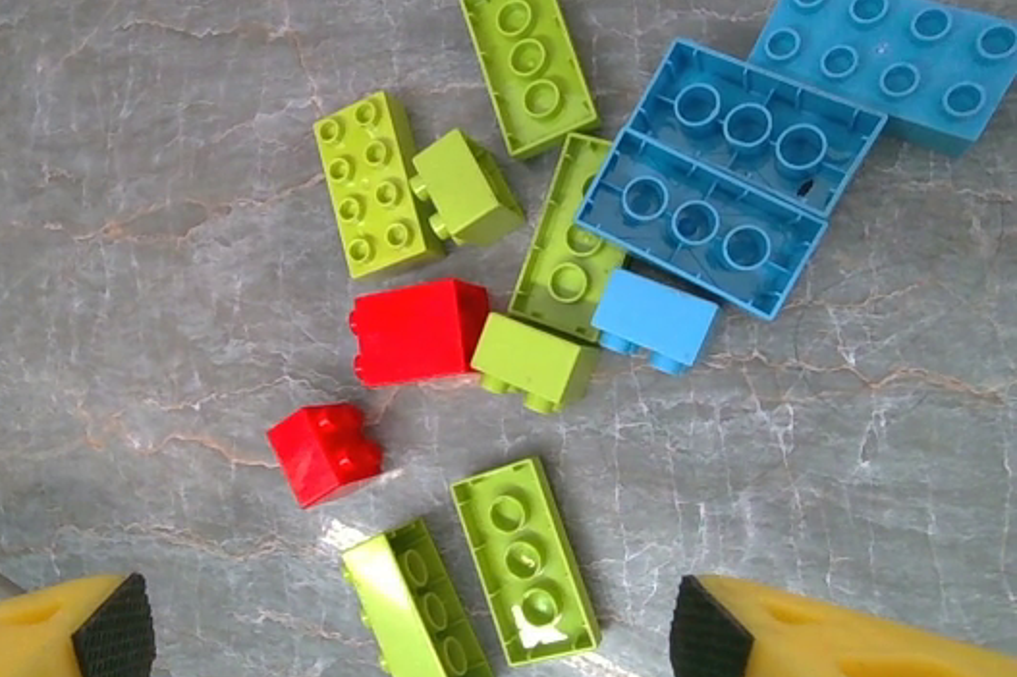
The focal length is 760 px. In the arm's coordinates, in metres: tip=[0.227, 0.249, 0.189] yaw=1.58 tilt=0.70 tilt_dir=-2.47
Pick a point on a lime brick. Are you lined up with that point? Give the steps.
Lime brick: at (435, 660)
Spot straight below the gripper: (653, 470)
Offset right in the picture ~ -0.065 m
Offset up in the picture ~ -0.061 m
Picture right, in the arm's axes = (cos(yaw), sin(yaw)) = (cos(1.58), sin(1.58)) = (-0.009, 1.000)
Picture up, in the arm's axes = (-sin(yaw), cos(yaw)) = (-1.000, -0.009)
Move = offset right * picture right + offset up * picture up = -0.065 * (-0.009, 1.000) + (-0.061) * (-1.000, -0.009) = (0.062, -0.064) m
Target = tip + move = (0.227, 0.249) + (0.062, -0.064) = (0.289, 0.185) m
Length of the move = sqrt(0.062**2 + (-0.064)**2) = 0.089 m
Lined up (within 0.02 m)? 0.089 >= 0.02, so no
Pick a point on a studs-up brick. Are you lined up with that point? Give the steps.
Studs-up brick: at (367, 147)
Spot straight below the gripper: (653, 470)
Offset right in the picture ~ -0.094 m
Offset up in the picture ~ 0.115 m
Picture right, in the arm's axes = (cos(yaw), sin(yaw)) = (cos(1.58), sin(1.58)) = (-0.009, 1.000)
Picture up, in the arm's axes = (-sin(yaw), cos(yaw)) = (-1.000, -0.009)
Move = offset right * picture right + offset up * picture up = -0.094 * (-0.009, 1.000) + 0.115 * (-1.000, -0.009) = (-0.114, -0.095) m
Target = tip + move = (0.227, 0.249) + (-0.114, -0.095) = (0.113, 0.154) m
Length of the move = sqrt((-0.114)**2 + (-0.095)**2) = 0.148 m
Lined up (within 0.02 m)? 0.148 >= 0.02, so no
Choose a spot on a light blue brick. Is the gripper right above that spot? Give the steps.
Light blue brick: at (929, 62)
Spot straight below the gripper: (653, 470)
Offset right in the picture ~ 0.079 m
Offset up in the picture ~ 0.114 m
Picture right, in the arm's axes = (cos(yaw), sin(yaw)) = (cos(1.58), sin(1.58)) = (-0.009, 1.000)
Picture up, in the arm's axes = (-sin(yaw), cos(yaw)) = (-1.000, -0.009)
Move = offset right * picture right + offset up * picture up = 0.079 * (-0.009, 1.000) + 0.114 * (-1.000, -0.009) = (-0.115, 0.078) m
Target = tip + move = (0.227, 0.249) + (-0.115, 0.078) = (0.112, 0.327) m
Length of the move = sqrt((-0.115)**2 + 0.078**2) = 0.139 m
Lined up (within 0.02 m)? 0.139 >= 0.02, so no
